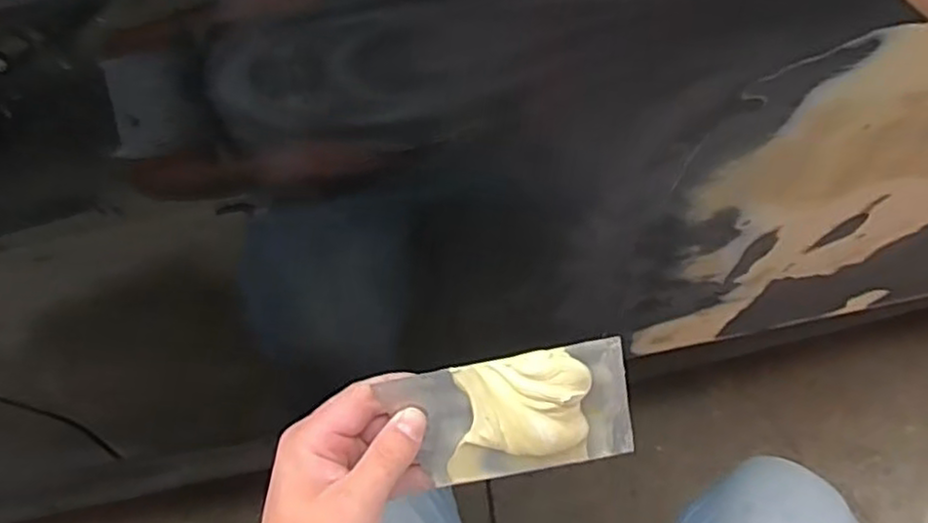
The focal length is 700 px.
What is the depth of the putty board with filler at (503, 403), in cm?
37.3
